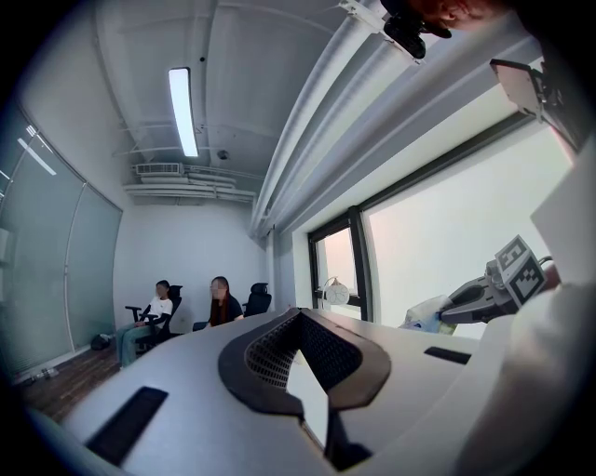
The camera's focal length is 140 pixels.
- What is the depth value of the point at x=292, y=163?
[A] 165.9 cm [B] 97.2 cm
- A
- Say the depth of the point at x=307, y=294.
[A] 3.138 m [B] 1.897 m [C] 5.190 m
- B
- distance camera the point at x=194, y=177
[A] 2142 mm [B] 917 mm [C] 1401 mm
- A
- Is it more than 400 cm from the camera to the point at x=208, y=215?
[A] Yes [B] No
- B
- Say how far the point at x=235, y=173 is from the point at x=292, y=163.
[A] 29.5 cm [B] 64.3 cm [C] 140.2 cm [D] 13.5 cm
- C
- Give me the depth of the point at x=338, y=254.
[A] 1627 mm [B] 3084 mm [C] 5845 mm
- A
